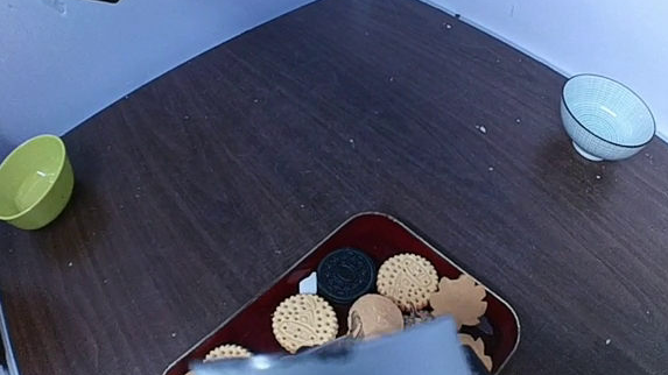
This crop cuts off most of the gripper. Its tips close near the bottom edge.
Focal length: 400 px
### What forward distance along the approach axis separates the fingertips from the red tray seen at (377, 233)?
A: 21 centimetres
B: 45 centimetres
A

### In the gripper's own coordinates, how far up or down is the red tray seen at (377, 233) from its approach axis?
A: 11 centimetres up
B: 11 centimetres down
B

